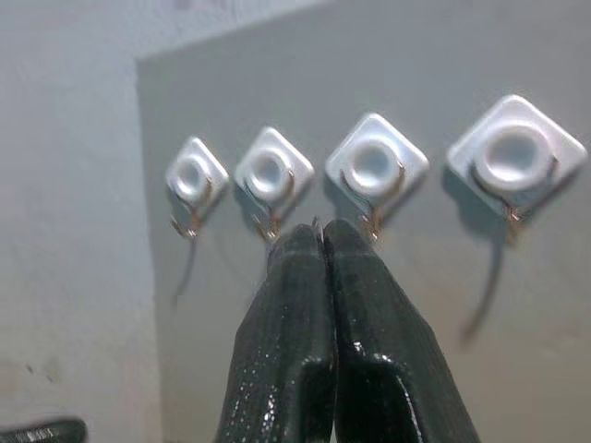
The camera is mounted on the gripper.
From the camera's viewpoint, the closer of the hooks @ <372, 163> and point <12, 301> is the hooks @ <372, 163>.
For point <23, 429> versus point <21, 77>, closer to the camera is point <23, 429>.
In the depth comparison of point <447, 334> and point <94, 16>, the closer one is point <447, 334>.
The camera sees point <128, 37> at a depth of 27.7 cm.
Measured point to point, point <94, 16> and the hooks @ <372, 163> are 26.5 cm apart.
Point <459, 291> has a depth from the camera of 16.8 cm.
Measured in 3D, the distance from point <12, 301> to point <23, 429> is 26.2 cm.
The estimated distance from point <459, 291> to point <447, 334> is 2.2 cm.
